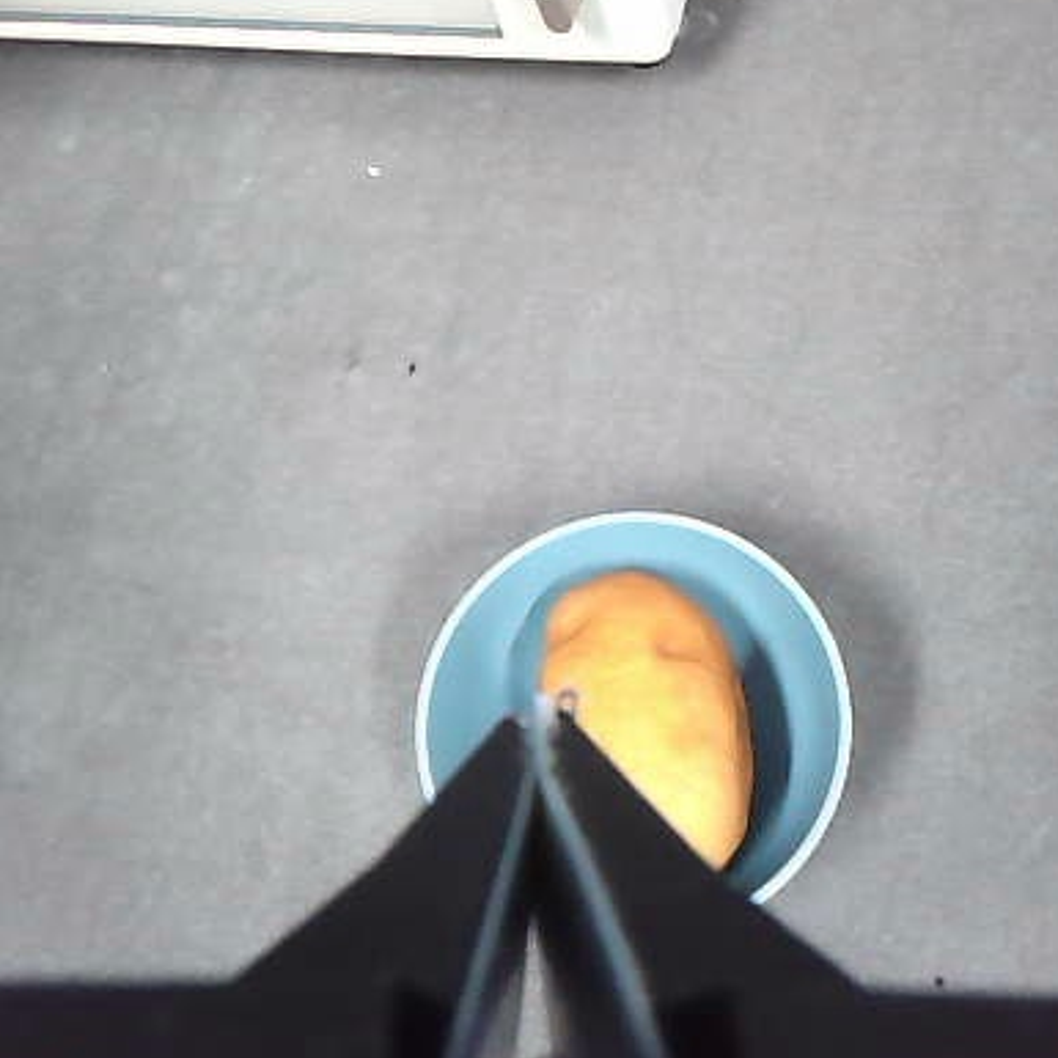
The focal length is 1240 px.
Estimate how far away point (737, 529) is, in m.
0.414
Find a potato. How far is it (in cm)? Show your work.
Location: (649, 710)
Edge pixels: (567, 591), (751, 784)
Size in pixels = sqrt((751 - 567)**2 + (784 - 591)**2) = 267 px
Real size ~ 7.6 cm
Distance from the camera = focal length * real size / size in pixels = 1240 * 7.6 / 267 = 35.3 cm
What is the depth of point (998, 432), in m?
0.408
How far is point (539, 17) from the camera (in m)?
0.449
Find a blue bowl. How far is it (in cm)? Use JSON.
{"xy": [801, 677], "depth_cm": 35.1}
